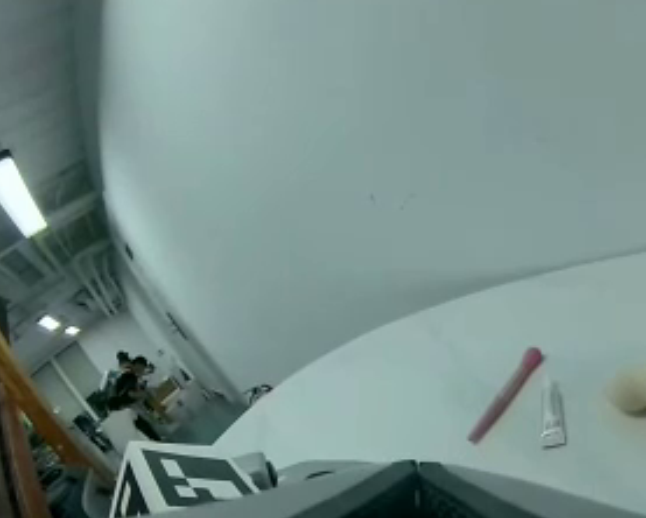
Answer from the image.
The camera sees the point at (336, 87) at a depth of 0.580 m.
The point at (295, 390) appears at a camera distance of 0.657 m.
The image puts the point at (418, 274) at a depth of 0.649 m.
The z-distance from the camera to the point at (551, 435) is 0.211 m.
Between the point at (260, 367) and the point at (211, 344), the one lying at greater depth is the point at (211, 344).
